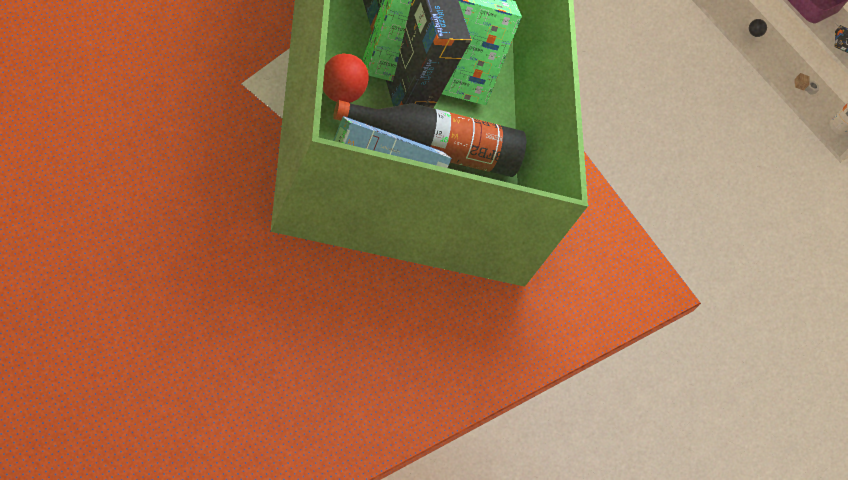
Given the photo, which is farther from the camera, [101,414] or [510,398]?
[510,398]

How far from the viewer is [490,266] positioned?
1921 mm

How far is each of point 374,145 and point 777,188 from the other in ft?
7.102

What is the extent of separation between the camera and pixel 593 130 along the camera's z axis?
359.7 cm

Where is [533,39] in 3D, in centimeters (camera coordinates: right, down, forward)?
(18.3, -33.5, 214.8)

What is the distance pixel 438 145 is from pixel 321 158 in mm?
314

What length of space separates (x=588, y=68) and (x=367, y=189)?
6.831 ft

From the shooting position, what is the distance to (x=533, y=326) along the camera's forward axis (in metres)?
1.930

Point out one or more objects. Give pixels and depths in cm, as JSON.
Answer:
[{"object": "bottle", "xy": [447, 134], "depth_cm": 198.2}]

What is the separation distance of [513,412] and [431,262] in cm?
115.1

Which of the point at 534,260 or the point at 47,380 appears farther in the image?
the point at 534,260

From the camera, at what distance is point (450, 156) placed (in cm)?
200.1

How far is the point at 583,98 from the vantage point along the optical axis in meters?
3.654

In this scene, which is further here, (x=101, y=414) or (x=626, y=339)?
(x=626, y=339)

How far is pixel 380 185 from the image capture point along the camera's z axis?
5.784ft

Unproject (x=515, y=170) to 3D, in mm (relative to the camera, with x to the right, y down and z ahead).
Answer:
(144, -110, 2028)

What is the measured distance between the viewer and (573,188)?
1.837m

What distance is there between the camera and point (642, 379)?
3.173 metres
